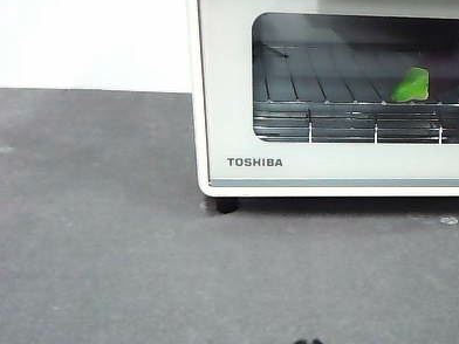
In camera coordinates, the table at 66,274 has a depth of 36 centimetres.
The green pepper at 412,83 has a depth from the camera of 39 centimetres.
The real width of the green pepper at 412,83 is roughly 2 centimetres.
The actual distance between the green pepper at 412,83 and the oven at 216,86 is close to 14 centimetres.
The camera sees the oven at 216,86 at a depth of 36 centimetres.
